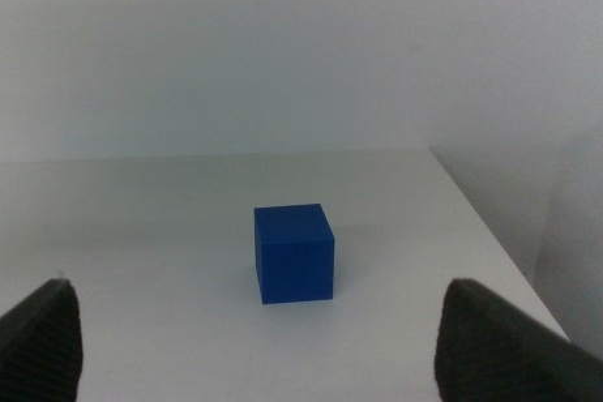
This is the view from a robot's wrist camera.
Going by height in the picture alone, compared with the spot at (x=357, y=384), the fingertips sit higher.
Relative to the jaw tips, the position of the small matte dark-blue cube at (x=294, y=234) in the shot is higher.
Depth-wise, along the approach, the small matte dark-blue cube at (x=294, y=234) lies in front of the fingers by 0.257 m.
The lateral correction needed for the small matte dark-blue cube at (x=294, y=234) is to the right.
